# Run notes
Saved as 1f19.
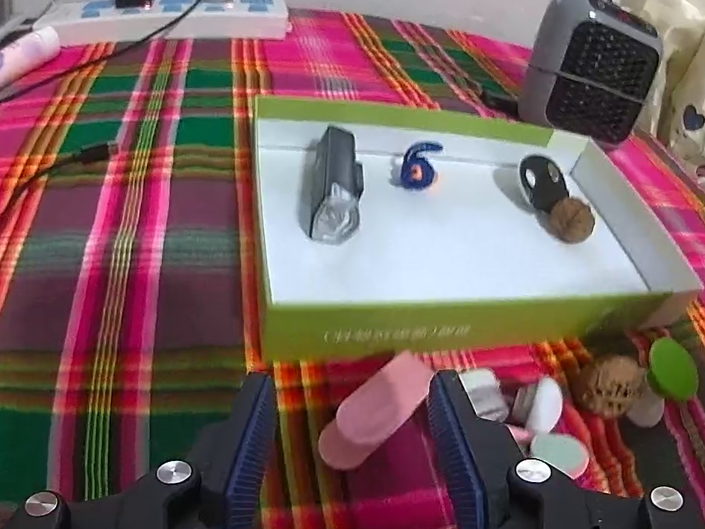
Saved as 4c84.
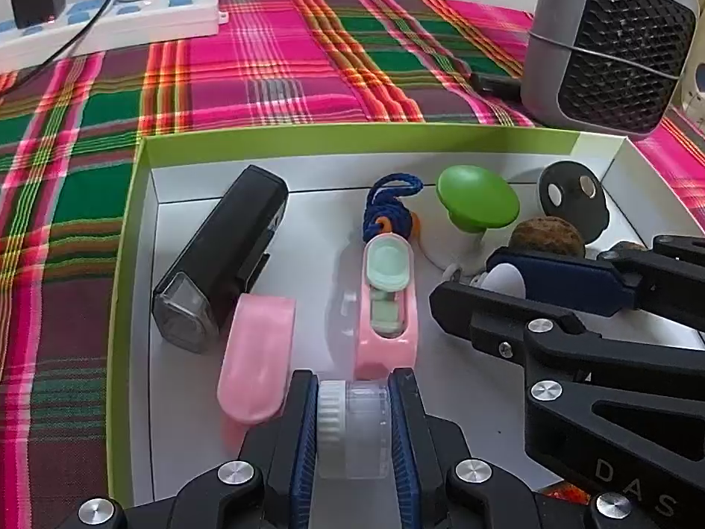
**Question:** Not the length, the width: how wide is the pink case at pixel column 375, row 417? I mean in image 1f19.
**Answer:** ~1.8 centimetres.

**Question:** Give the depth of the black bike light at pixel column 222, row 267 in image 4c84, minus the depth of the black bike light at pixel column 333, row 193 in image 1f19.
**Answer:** -6.5 centimetres.

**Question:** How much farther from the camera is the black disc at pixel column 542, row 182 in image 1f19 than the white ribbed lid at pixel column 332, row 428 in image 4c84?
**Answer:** 16.3 centimetres.

